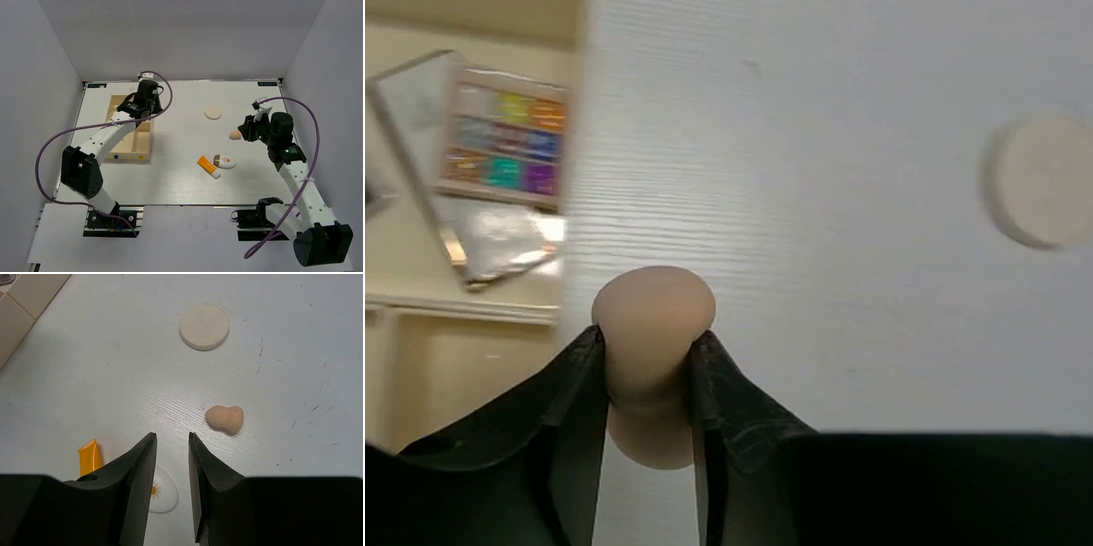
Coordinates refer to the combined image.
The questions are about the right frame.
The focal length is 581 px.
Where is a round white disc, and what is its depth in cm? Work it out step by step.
Location: (1050, 180)
Edge pixels: (1049, 111), (1049, 249)
Span in the image = 249 − 111 = 138 px
Real span ≈ 9.2 cm
Depth = focal length × real span ÷ span in the image = 581 × 9.2 ÷ 138 = 38.7 cm
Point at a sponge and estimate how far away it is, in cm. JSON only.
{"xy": [652, 317], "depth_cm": 13.0}
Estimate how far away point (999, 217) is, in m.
0.374
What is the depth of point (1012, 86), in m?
0.386
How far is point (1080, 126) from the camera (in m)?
0.380
